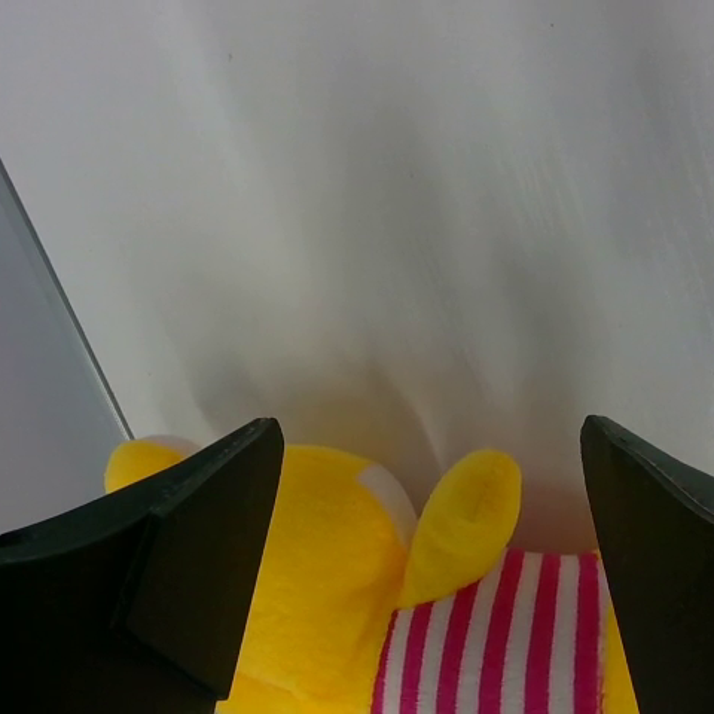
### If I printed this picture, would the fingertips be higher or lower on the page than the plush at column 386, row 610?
higher

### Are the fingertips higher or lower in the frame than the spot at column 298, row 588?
higher

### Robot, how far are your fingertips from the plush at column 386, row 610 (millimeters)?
59

